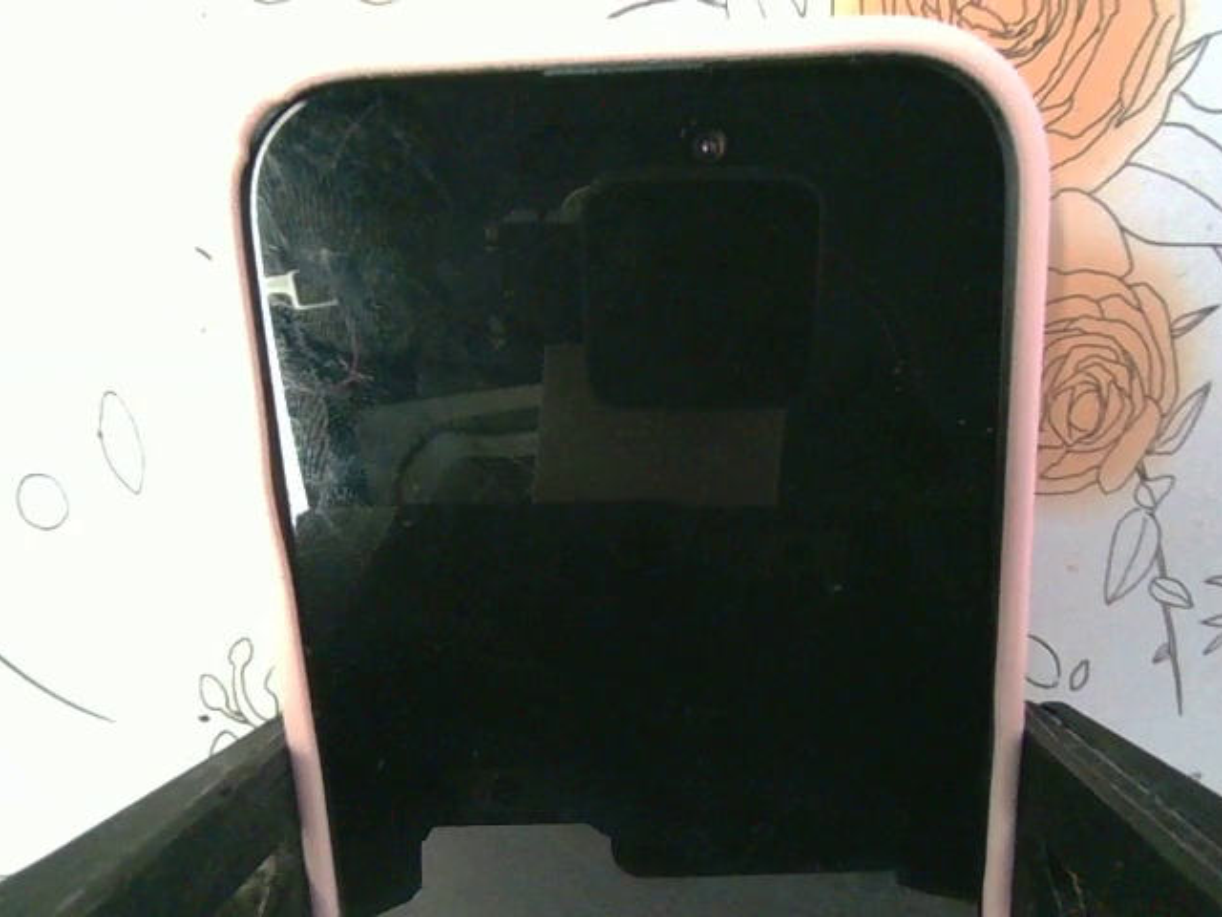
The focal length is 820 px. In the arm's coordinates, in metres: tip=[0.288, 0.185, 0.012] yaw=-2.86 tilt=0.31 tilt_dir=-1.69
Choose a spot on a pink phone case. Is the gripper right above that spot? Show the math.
Pink phone case: at (1028, 383)
Going straight down, the gripper lands at: (671, 757)
Error right in the image: about 0.031 m
Error up in the image: about 0.043 m
Image right, in the arm's axes = (cos(yaw), sin(yaw)) = (cos(-2.86), sin(-2.86)) = (-0.961, -0.278)
Image up, in the arm's axes = (-sin(yaw), cos(yaw)) = (0.278, -0.961)
Move = error right * image right + error up * image up = 0.031 * (-0.961, -0.278) + 0.043 * (0.278, -0.961) = (-0.018, -0.050) m
Target = tip + move = (0.288, 0.185) + (-0.018, -0.050) = (0.270, 0.135) m
Length of the move = sqrt((-0.018)^2 + (-0.050)^2) = 0.053 m
Lined up (within 0.02 m)? 0.053 >= 0.02, so no
